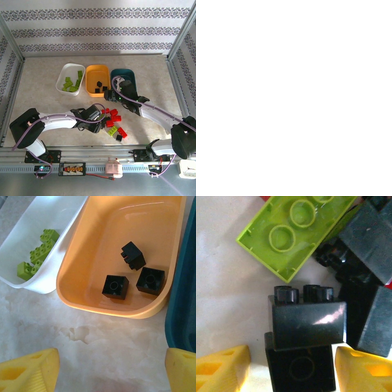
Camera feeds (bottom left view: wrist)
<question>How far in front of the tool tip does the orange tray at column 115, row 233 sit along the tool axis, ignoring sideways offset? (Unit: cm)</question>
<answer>roughly 26.3 cm</answer>
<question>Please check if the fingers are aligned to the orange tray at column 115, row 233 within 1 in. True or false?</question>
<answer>false</answer>
